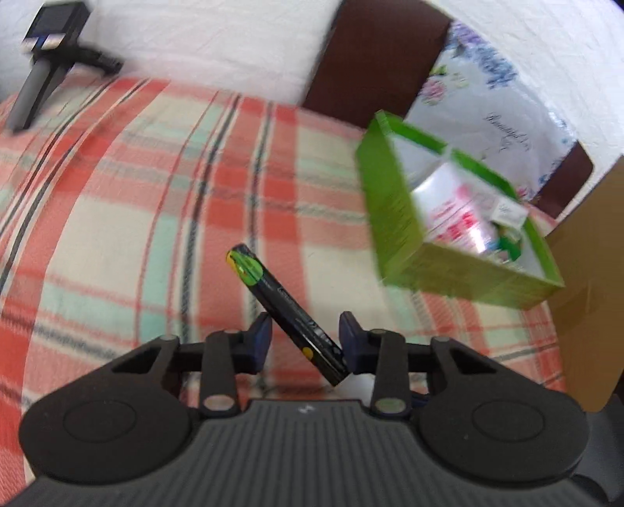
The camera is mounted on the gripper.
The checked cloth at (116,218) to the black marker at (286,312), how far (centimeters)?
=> That's roughly 16.0 centimeters.
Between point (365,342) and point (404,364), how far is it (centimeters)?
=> About 3.2 centimeters, straight-line.
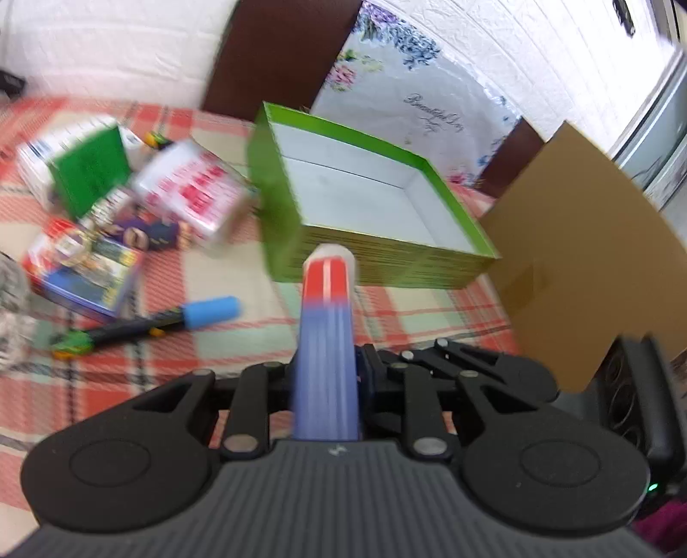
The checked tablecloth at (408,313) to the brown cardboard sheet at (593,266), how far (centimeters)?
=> That's roughly 25.5 centimeters.
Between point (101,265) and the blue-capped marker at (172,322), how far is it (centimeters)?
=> About 6.7 centimeters, straight-line.
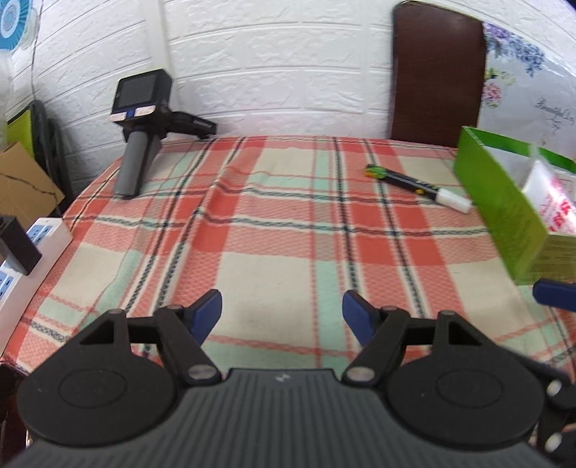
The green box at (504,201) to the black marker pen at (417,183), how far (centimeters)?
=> That's roughly 10.6 centimeters.
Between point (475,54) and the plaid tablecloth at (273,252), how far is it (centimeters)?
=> About 45.3 centimeters, straight-line.
